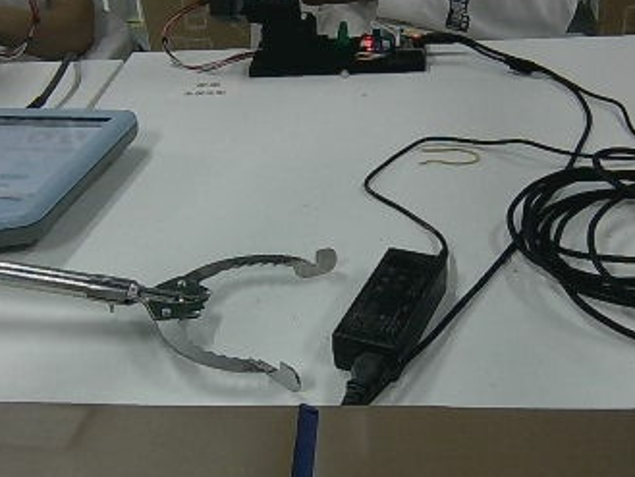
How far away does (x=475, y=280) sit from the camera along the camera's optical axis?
65.5cm

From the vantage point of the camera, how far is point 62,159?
0.804 m

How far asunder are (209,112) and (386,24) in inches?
14.32

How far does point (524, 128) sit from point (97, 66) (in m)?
0.514

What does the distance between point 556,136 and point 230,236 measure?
325mm

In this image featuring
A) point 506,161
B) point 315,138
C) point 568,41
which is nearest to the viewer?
point 506,161

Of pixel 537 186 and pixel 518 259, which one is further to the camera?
pixel 537 186

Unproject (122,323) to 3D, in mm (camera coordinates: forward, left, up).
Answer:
(646, 140, -61)

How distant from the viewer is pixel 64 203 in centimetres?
75.5

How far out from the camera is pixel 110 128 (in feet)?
2.756

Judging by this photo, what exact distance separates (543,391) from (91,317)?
324 millimetres

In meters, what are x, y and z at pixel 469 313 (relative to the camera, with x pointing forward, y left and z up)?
(0.623, -0.107, -0.053)

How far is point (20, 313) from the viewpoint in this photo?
666 millimetres

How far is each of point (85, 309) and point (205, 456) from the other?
26.8 centimetres

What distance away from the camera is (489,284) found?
650 millimetres

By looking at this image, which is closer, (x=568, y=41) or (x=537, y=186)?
(x=537, y=186)

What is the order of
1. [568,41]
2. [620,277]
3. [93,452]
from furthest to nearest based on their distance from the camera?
[568,41]
[620,277]
[93,452]

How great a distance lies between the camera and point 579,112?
34.22 inches

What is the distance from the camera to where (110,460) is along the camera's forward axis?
1.413 feet

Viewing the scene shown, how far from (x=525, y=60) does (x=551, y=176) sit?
0.888ft

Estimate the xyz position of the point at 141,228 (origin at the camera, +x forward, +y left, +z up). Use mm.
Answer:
(753, 146, 8)

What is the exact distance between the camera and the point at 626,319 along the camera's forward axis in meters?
0.603

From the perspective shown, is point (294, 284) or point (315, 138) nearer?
point (294, 284)
